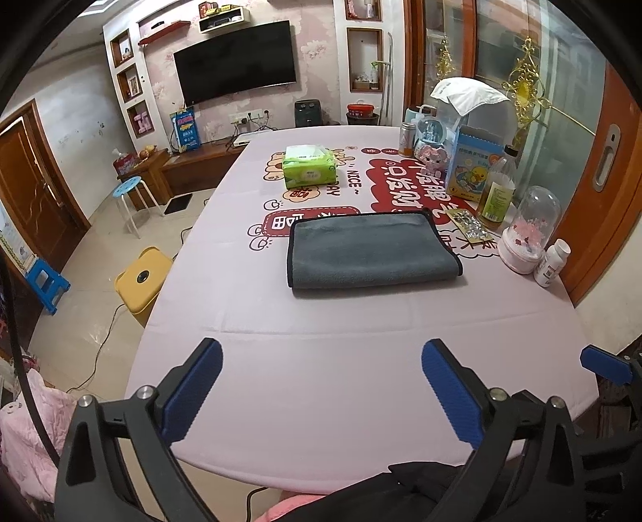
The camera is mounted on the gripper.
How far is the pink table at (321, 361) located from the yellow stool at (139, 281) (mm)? My estimate is 947 mm.
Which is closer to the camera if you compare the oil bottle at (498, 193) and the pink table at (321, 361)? Pretty sure it's the pink table.
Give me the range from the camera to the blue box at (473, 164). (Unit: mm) 477 mm, roughly.
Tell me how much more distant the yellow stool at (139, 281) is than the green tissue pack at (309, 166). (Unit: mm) Roughly 287 mm farther from the camera.
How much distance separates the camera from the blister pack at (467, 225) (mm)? Maybe 477 mm.
